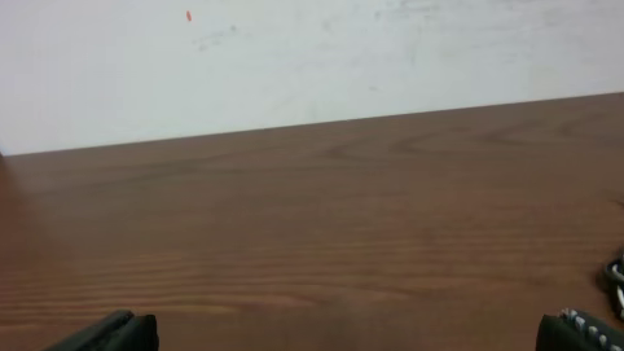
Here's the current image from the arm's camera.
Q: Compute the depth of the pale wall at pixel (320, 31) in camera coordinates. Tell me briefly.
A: About 56.0 cm from the camera.
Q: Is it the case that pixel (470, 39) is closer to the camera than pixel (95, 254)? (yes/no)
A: No
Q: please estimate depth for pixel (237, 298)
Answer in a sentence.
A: I'd estimate 34.1 cm.
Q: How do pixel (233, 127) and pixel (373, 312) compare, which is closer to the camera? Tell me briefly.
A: Pixel (373, 312).
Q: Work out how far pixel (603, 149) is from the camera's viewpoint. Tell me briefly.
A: Approximately 44.5 cm.
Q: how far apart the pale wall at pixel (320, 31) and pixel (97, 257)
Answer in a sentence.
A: My estimate is 37.2 cm.
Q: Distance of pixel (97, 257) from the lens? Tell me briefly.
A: About 42.3 cm.
